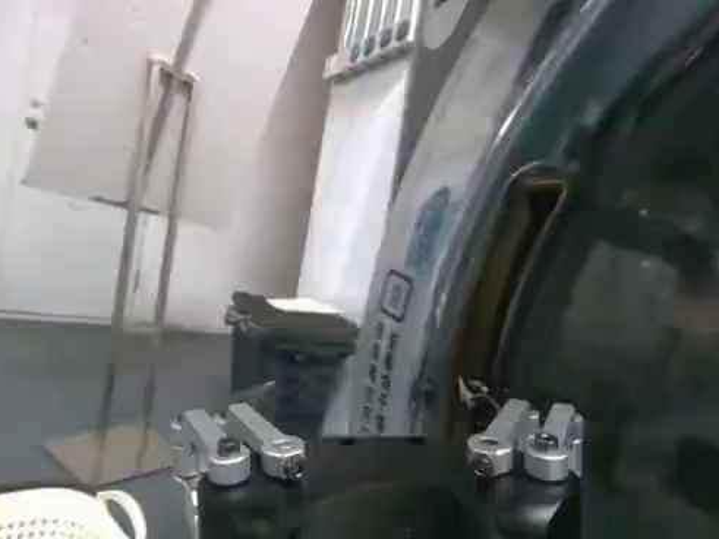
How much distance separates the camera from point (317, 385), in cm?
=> 141.8 cm
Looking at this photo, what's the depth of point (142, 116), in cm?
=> 126.0 cm
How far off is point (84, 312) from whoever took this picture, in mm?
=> 2466 mm
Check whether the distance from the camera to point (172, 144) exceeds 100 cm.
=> yes
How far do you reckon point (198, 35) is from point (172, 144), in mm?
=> 299 mm
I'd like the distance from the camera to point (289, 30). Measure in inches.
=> 57.2 in
